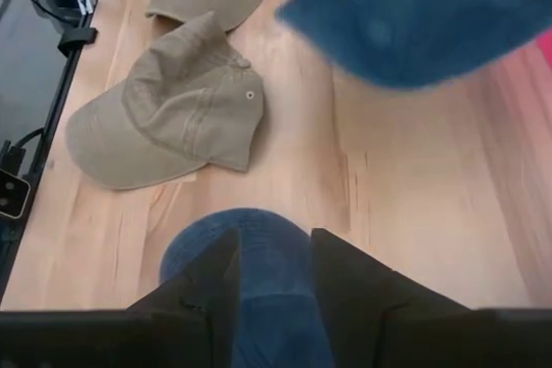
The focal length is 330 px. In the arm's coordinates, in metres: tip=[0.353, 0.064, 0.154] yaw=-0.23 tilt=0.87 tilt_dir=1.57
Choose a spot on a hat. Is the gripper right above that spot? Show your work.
Hat: at (270, 255)
Where the gripper would land: (318, 307)
Gap right in the picture: about -0.030 m
Gap up in the picture: about 0.034 m
Picture right, in the arm's axes = (cos(yaw), sin(yaw)) = (cos(-0.23), sin(-0.23)) = (0.974, -0.228)
Picture up, in the arm's axes = (-sin(yaw), cos(yaw)) = (0.228, 0.974)
Move = gap right * picture right + gap up * picture up = -0.030 * (0.974, -0.228) + 0.034 * (0.228, 0.974) = (-0.021, 0.040) m
Goal = tip + move = (0.353, 0.064) + (-0.021, 0.040) = (0.332, 0.104) m
Length of the move = sqrt((-0.021)^2 + 0.040^2) = 0.045 m
Lined up (within 0.02 m)? 0.045 >= 0.02, so no
